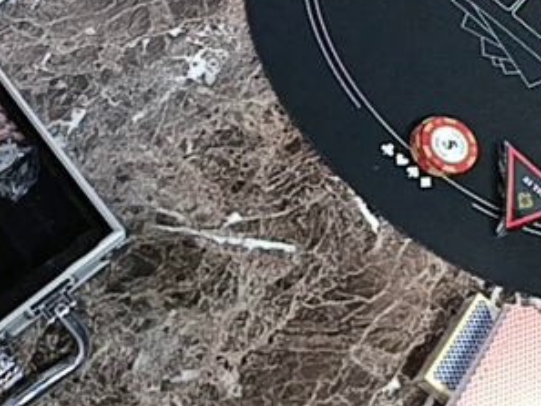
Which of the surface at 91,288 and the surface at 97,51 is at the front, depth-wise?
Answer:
The surface at 91,288
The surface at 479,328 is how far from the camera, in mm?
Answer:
Approx. 357 mm
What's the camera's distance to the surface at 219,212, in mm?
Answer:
Approx. 383 mm
